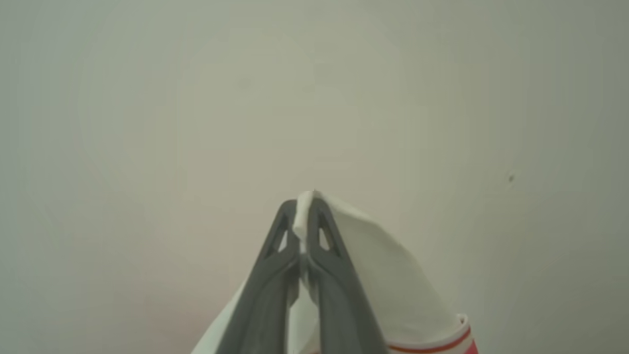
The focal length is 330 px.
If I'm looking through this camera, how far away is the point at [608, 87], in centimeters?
Approx. 32.3 cm.
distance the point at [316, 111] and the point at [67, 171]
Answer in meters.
Approx. 0.344 m.
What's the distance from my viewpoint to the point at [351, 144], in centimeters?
Approx. 37.5 cm.
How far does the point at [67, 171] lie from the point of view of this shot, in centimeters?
Approx. 42.7 cm.
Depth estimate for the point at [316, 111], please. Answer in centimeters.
Approx. 37.1 cm.
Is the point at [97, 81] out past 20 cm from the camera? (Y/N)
Y.
